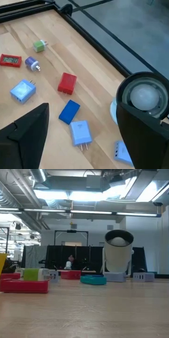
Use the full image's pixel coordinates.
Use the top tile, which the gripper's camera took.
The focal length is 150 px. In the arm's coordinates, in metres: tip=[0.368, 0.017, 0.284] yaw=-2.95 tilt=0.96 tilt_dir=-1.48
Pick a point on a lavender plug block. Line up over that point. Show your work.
Lavender plug block: at (80, 131)
Where the gripper would land: (55, 162)
Offset right in the picture ≈ 0.057 m
Offset up in the picture ≈ 0.068 m
Picture right, in the arm's axes = (cos(yaw), sin(yaw)) = (cos(-2.95), sin(-2.95)) = (-0.982, -0.190)
Picture up, in the arm's axes = (-sin(yaw), cos(yaw)) = (0.190, -0.982)
Move = offset right * picture right + offset up * picture up = 0.057 * (-0.982, -0.190) + 0.068 * (0.190, -0.982) = (-0.043, -0.078) m
New position = tip + move = (0.368, 0.017) + (-0.043, -0.078) = (0.325, -0.061) m
Length of the move = sqrt((-0.043)^2 + (-0.078)^2) = 0.089 m
Lined up before moving (within 0.02 m)? 0.089 >= 0.02, so no
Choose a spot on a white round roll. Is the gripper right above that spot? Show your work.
White round roll: at (146, 95)
Where the gripper would land: (55, 162)
Offset right in the picture ≈ 0.179 m
Offset up in the picture ≈ 0.117 m
Picture right, in the arm's axes = (cos(yaw), sin(yaw)) = (cos(-2.95), sin(-2.95)) = (-0.982, -0.190)
Picture up, in the arm's axes = (-sin(yaw), cos(yaw)) = (0.190, -0.982)
Move = offset right * picture right + offset up * picture up = 0.179 * (-0.982, -0.190) + 0.117 * (0.190, -0.982) = (-0.154, -0.149) m
New position = tip + move = (0.368, 0.017) + (-0.154, -0.149) = (0.214, -0.132) m
Length of the move = sqrt((-0.154)^2 + (-0.149)^2) = 0.214 m
Lined up (within 0.02 m)? 0.214 >= 0.02, so no
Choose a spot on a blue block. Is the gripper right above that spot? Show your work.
Blue block: at (69, 111)
Where the gripper would land: (55, 162)
Offset right in the picture ≈ 0.031 m
Offset up in the picture ≈ 0.123 m
Picture right, in the arm's axes = (cos(yaw), sin(yaw)) = (cos(-2.95), sin(-2.95)) = (-0.982, -0.190)
Picture up, in the arm's axes = (-sin(yaw), cos(yaw)) = (0.190, -0.982)
Move = offset right * picture right + offset up * picture up = 0.031 * (-0.982, -0.190) + 0.123 * (0.190, -0.982) = (-0.007, -0.127) m
New position = tip + move = (0.368, 0.017) + (-0.007, -0.127) = (0.361, -0.110) m
Length of the move = sqrt((-0.007)^2 + (-0.127)^2) = 0.127 m
Lined up (within 0.02 m)? 0.127 >= 0.02, so no
